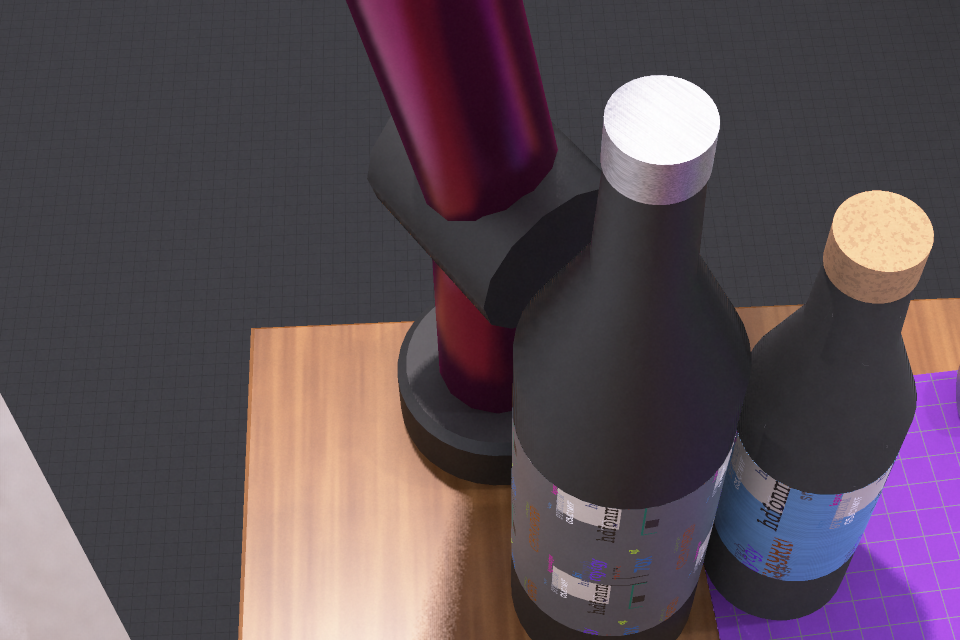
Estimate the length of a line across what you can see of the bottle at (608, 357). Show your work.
True size: about 7.5 cm
Endpoints: (513, 356), (751, 359)
Size in the image = sqrt((751 - 513)^2 + (359 - 356)^2) = 238 px
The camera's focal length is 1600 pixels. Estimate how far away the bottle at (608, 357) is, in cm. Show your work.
Depth = focal length * true size / size in the image = 1600 * 7.5 / 238 = 50.4 cm
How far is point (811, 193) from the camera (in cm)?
195.5
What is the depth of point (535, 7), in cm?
212.8
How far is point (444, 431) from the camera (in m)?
0.668
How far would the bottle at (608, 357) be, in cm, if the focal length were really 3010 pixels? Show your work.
Depth = focal length * true size / size in the image = 3010 * 7.5 / 238 = 94.9 cm
